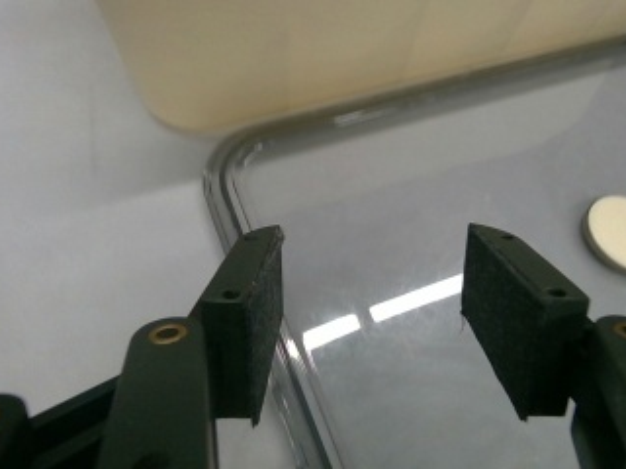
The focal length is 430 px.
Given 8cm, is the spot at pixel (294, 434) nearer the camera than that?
No

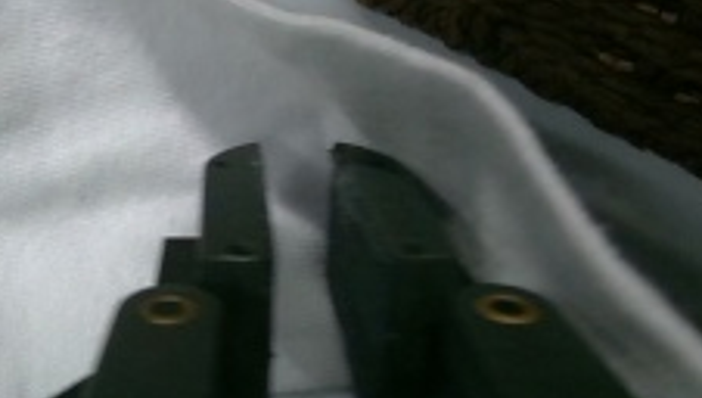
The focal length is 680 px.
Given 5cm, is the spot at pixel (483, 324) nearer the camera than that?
No

